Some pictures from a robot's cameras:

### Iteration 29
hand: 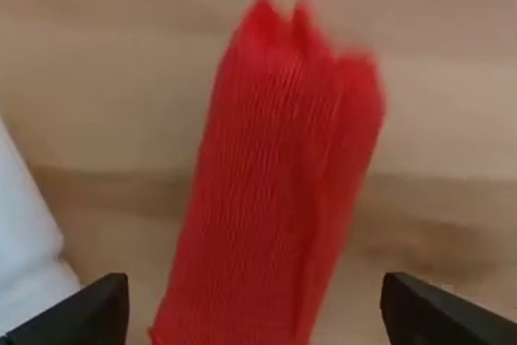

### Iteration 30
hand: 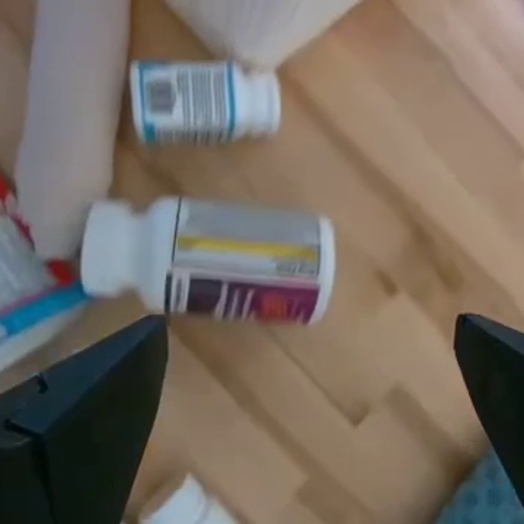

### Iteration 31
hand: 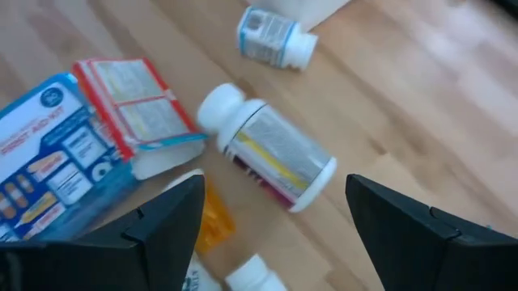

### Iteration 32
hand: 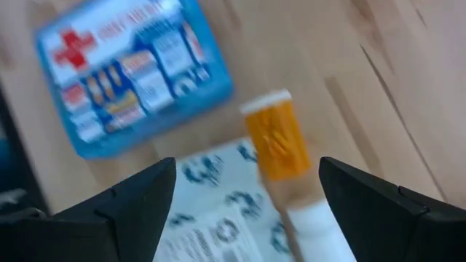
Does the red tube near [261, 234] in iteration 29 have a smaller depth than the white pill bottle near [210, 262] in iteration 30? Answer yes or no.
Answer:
yes
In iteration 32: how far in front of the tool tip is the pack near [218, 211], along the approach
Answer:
2.2 inches
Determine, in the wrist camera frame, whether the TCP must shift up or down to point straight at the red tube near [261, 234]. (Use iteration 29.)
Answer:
up
